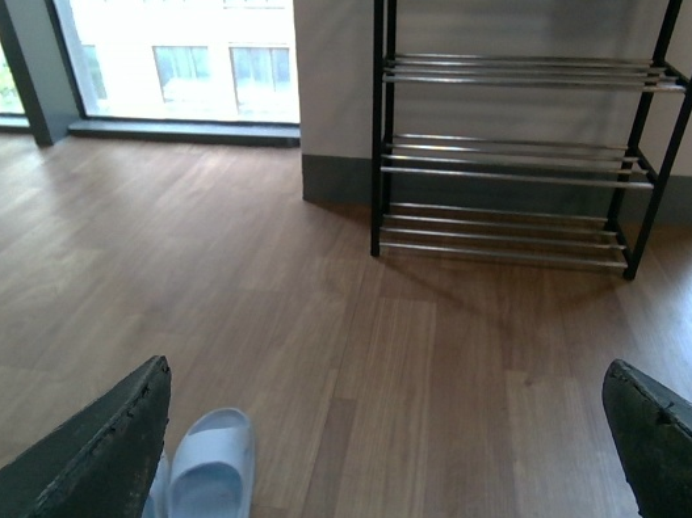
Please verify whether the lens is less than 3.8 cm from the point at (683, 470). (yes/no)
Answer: no
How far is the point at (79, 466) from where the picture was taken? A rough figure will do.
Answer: 7 cm
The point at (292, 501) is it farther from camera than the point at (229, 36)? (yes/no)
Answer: no
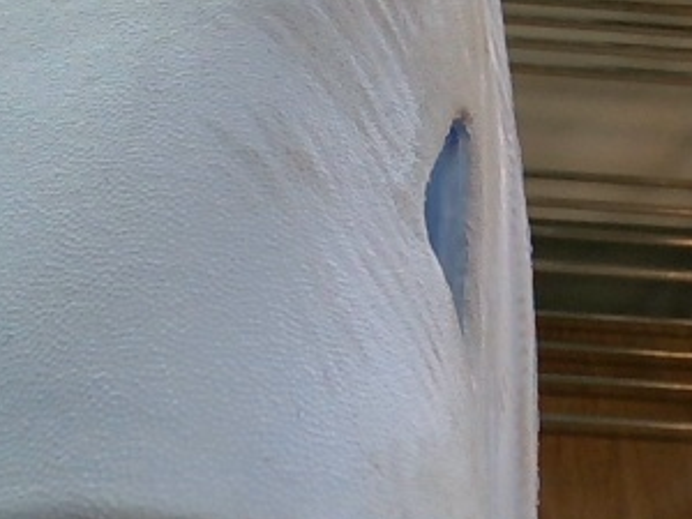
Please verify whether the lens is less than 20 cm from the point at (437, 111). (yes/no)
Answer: yes
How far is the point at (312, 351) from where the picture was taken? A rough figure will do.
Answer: 7 cm
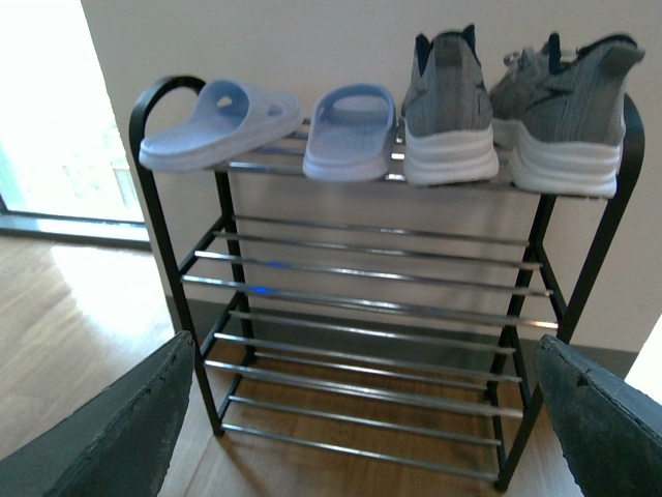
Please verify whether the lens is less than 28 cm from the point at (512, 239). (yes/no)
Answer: no
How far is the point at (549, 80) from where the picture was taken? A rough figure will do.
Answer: 33 cm
